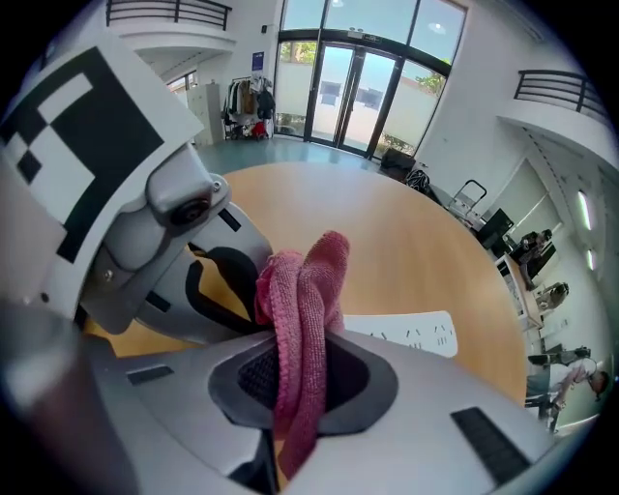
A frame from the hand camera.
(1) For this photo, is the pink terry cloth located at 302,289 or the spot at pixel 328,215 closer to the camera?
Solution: pink terry cloth located at 302,289
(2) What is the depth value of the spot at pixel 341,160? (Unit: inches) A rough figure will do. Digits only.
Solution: 104
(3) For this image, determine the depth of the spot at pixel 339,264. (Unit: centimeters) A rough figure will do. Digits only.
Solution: 10
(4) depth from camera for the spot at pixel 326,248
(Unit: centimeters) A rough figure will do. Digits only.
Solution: 10
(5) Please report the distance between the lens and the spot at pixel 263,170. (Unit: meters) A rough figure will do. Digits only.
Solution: 0.33
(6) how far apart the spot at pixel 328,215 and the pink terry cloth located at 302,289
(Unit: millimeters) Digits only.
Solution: 182
